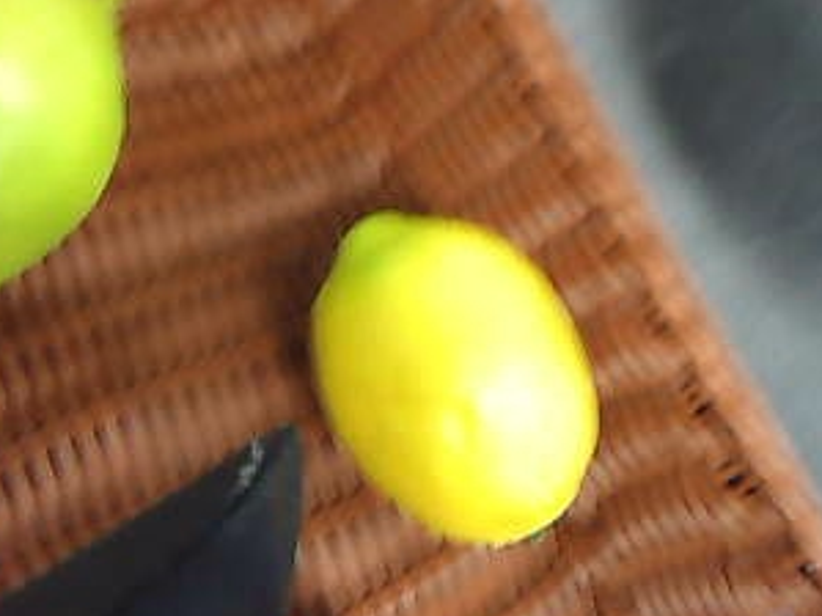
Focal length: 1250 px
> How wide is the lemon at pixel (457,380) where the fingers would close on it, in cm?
6.3 cm
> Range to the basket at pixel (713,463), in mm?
297 mm
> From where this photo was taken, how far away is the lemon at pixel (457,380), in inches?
10.4 in
